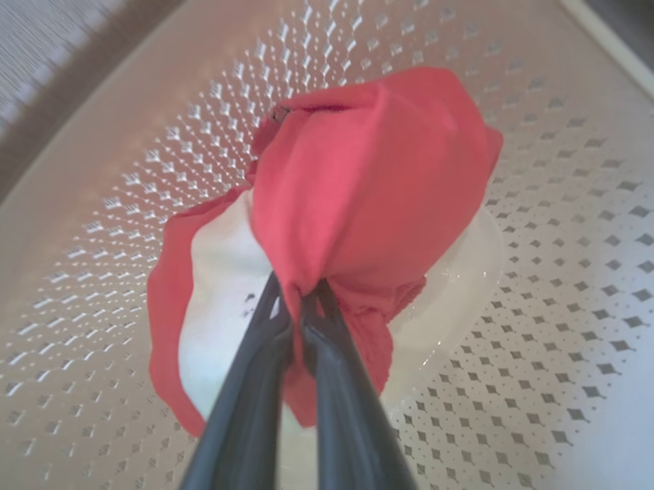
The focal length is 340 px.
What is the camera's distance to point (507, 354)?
200 millimetres

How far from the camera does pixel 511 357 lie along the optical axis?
0.20 m

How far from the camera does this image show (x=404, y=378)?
0.779 feet

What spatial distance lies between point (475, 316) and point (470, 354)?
0.03 m

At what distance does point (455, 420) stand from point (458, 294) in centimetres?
8.0

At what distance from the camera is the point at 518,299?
0.21 metres

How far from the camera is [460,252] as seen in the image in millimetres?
231

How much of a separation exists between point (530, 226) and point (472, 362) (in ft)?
0.30

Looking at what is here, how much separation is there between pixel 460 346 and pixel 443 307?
0.091 feet

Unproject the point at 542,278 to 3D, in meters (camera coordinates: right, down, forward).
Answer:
(0.124, 0.019, 0.197)

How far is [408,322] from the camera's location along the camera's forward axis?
0.24m

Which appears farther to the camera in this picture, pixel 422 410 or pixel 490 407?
pixel 422 410

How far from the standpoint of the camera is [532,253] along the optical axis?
20.1 cm

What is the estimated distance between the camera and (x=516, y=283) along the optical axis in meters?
0.21

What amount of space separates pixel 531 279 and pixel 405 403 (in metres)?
0.12

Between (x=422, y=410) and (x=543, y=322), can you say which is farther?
(x=422, y=410)

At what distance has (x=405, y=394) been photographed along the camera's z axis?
0.24m

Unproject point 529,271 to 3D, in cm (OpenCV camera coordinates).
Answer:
(12.1, 1.6, 20.5)

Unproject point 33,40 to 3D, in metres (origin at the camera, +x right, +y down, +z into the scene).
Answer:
(-0.172, -0.121, 0.175)

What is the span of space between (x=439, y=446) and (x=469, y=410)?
0.091 ft
